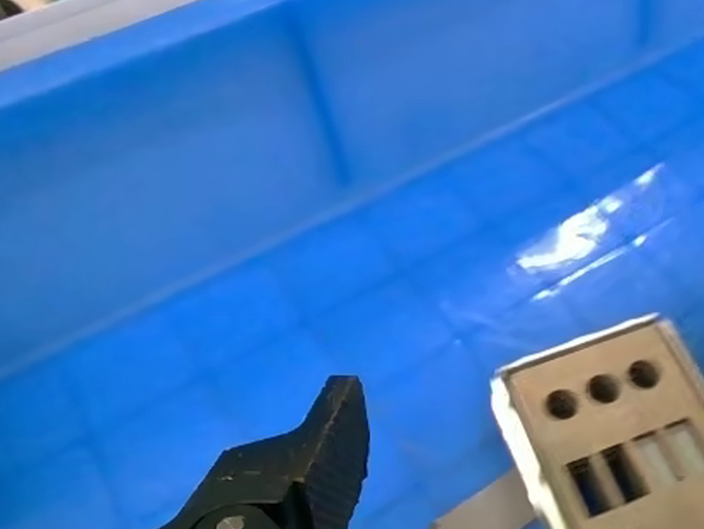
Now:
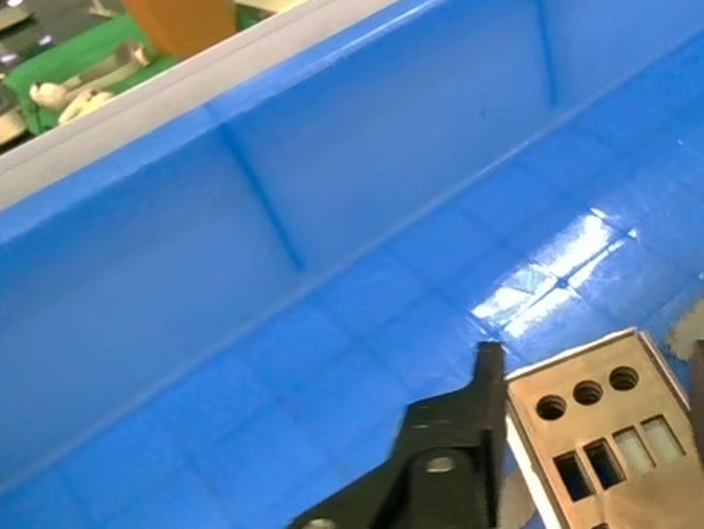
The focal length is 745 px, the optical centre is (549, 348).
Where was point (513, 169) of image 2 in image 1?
[587, 108]
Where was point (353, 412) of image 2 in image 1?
[386, 348]
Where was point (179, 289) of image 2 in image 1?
[210, 184]
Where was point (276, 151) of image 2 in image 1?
[339, 43]
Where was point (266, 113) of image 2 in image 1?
out of view
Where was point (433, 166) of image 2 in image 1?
[503, 91]
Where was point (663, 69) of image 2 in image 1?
out of view
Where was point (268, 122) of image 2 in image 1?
[335, 8]
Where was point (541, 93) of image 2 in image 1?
[630, 28]
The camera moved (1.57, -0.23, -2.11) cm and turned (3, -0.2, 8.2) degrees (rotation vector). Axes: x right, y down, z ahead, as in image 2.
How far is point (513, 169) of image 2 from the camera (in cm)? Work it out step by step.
Same point in image 1: (587, 108)
Lens distortion: small
Corrected for the turn = (587, 108) rotated by (-3, 0.2, -8.2) degrees = (558, 147)
Shift in x = 558 - 513 = 45 px
Pixels from centre = 558 - 549 = 9 px
Depth = (focal length * move right - pixels from centre * move ahead) / shift = (745 * 1.57 - 9 * (-2.11)) / 45 = (1169.65 - (-18.99)) / 45 = 1188.64 / 45 = 26.4 cm
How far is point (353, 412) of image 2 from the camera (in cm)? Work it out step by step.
Same point in image 1: (386, 348)
Lens distortion: small
Corrected for the turn = (386, 348) rotated by (-3, 0.2, -8.2) degrees = (393, 410)
Shift in x = 393 - 353 = 40 px
Pixels from centre = 393 - 549 = -156 px
Depth = (focal length * move right - pixels from centre * move ahead) / shift = (745 * 1.57 - (-156) * (-2.11)) / 40 = (1169.65 - 329.16) / 40 = 840.49 / 40 = 21.0 cm
